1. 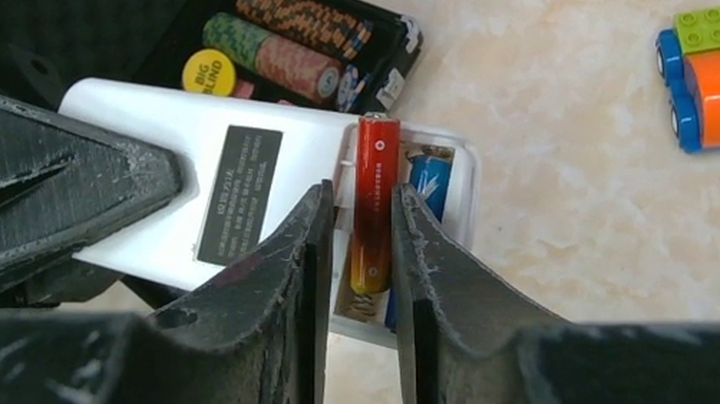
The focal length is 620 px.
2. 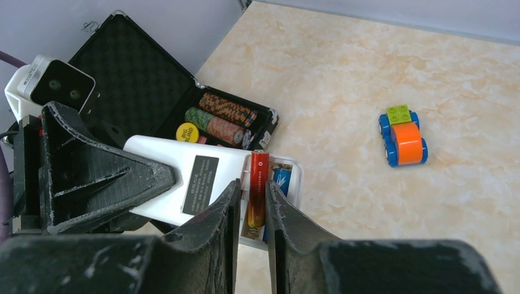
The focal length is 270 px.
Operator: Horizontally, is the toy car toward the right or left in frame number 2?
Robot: right
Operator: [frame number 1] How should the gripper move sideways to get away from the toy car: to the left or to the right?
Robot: left
